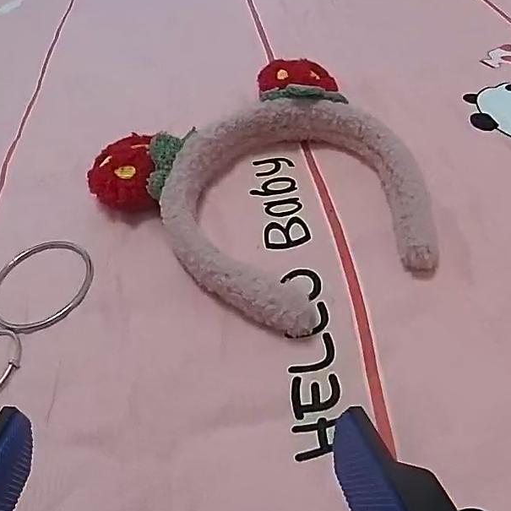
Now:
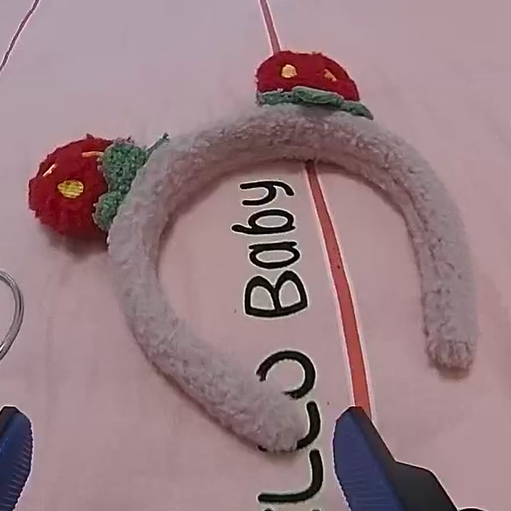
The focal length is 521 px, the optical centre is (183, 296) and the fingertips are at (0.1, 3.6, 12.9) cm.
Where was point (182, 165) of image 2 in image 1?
[208, 149]
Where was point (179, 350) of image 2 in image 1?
[222, 268]
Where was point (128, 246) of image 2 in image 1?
[176, 205]
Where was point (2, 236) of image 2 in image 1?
[66, 217]
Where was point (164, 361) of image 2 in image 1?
[210, 279]
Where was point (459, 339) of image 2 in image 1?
[420, 244]
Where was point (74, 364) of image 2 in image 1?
[139, 296]
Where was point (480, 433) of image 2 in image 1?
[446, 312]
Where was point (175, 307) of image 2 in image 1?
[215, 243]
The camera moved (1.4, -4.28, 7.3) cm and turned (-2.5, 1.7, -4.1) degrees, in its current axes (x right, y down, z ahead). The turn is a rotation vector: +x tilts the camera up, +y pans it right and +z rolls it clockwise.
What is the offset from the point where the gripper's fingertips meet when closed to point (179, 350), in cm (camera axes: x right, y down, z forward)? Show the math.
In image 1: (222, 268)
Lens distortion: small
Corrected for the turn = (222, 268) rotated by (2.5, -1.7, 4.1) degrees = (209, 248)
Parallax in y = 248 - 350 = -102 px
Pixels from centre = 248 - 296 = -48 px
Depth = (focal length · move down - pixels from centre · move ahead) / parallax = (521 · (-4.28) - (-48) · 7.3) / (-102) = (-2229.88 - (-350.4)) / (-102) = -1879.48 / (-102) = 18.4 cm
Right of the camera = (x - centre x) · depth / focal length = (179 - 183) · 18.4 / 521 = -0.1 cm
Down from the camera = (y - centre y) · depth / focal length = (350 - 296) · 18.4 / 521 = 1.9 cm
Offset = (right, down, depth) - fingertips = (-0.1, 1.9, 18.4) - (0.1, 3.6, 12.9) = (-0.2, -1.7, 5.5) cm
Is that point where the fingertips would close? no
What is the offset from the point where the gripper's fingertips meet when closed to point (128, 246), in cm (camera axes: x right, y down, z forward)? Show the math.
In image 1: (176, 205)
Lens distortion: small
Corrected for the turn = (176, 205) rotated by (2.5, -1.7, 4.1) degrees = (168, 181)
Parallax in y = 181 - 246 = -65 px
Pixels from centre = 181 - 296 = -115 px
Depth = (focal length · move down - pixels from centre · move ahead) / parallax = (521 · (-4.28) - (-115) · 7.3) / (-65) = (-2229.88 - (-839.5)) / (-65) = -1390.38 / (-65) = 21.4 cm
Right of the camera = (x - centre x) · depth / focal length = (128 - 183) · 21.4 / 521 = -2.3 cm
Down from the camera = (y - centre y) · depth / focal length = (246 - 296) · 21.4 / 521 = -2.1 cm
Offset = (right, down, depth) - fingertips = (-2.3, -2.1, 21.4) - (0.1, 3.6, 12.9) = (-2.4, -5.7, 8.5) cm
Is that point where the fingertips would close? no
